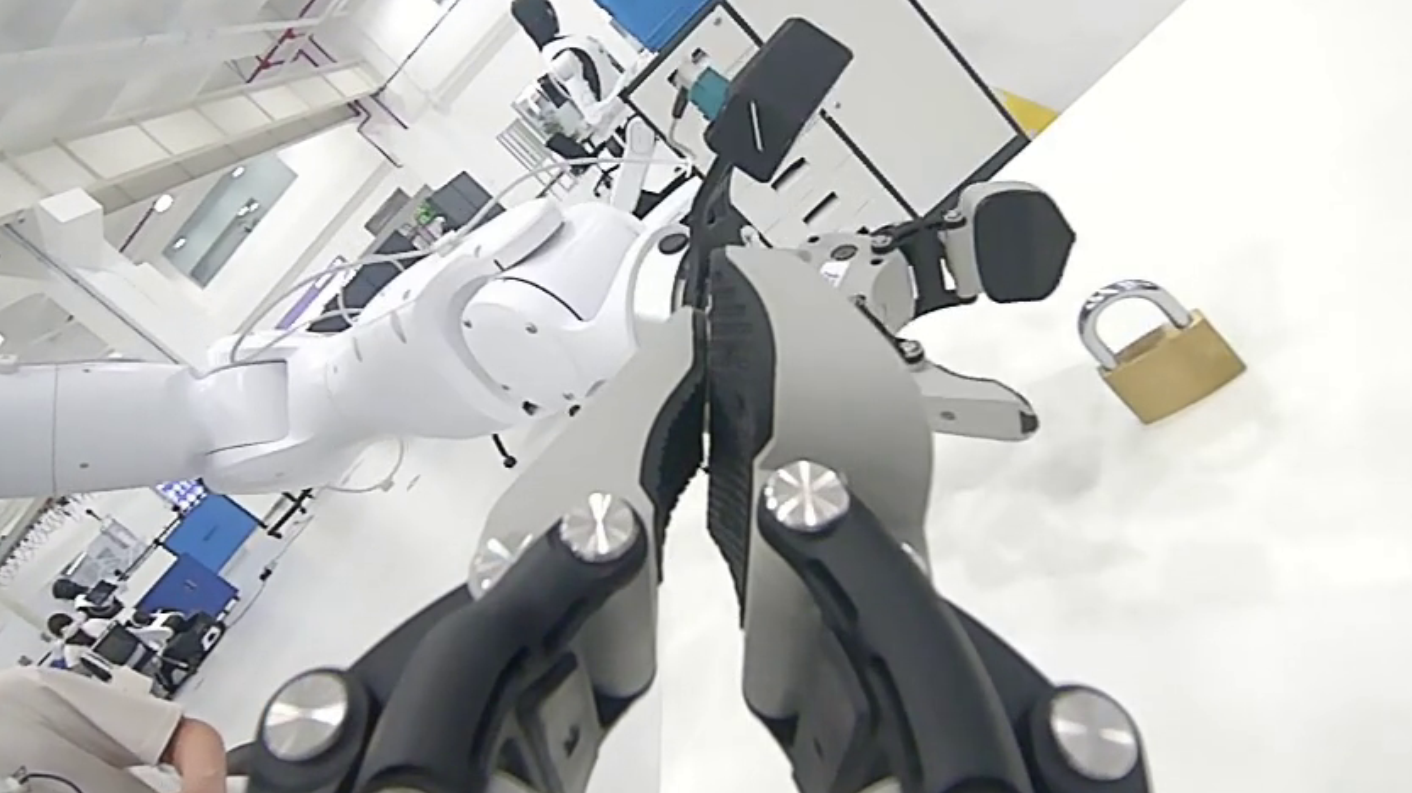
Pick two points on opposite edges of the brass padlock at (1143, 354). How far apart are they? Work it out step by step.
True span ≈ 4.1 cm
Endpoints: (1108, 386), (1193, 310)
Span in pixels = √((1193 - 1108)² + (386 - 310)²) = 114 px
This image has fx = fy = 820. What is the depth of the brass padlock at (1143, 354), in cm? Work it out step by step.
Distance from the camera = focal length · true span / span in pixels = 820 · 4.1 / 114 = 29.5 cm
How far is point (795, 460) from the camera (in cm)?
9.4
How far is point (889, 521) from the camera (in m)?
0.092
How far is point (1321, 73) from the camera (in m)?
0.387
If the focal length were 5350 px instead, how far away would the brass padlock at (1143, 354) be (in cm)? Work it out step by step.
Distance from the camera = focal length · true span / span in pixels = 5350 · 4.1 / 114 = 192.4 cm
